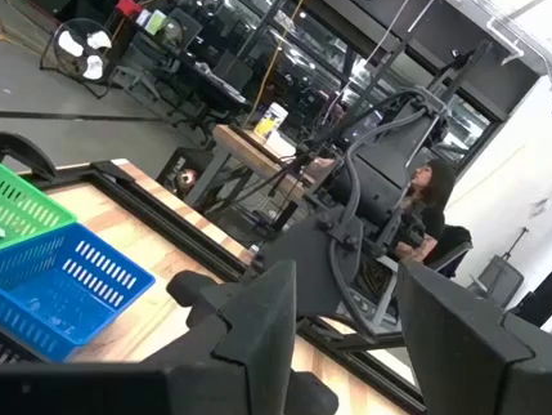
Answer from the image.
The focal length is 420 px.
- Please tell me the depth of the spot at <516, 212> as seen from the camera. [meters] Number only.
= 3.53
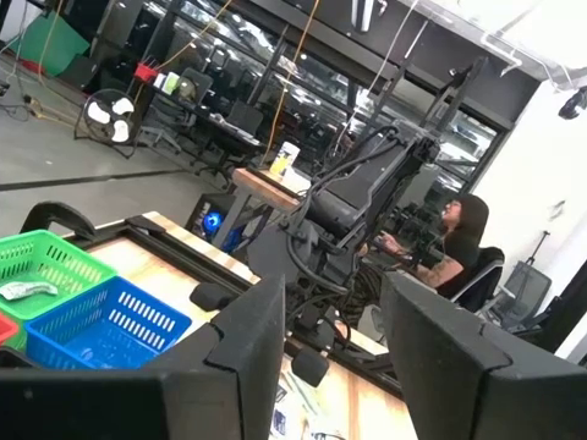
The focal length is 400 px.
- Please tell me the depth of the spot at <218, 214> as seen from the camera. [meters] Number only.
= 2.49
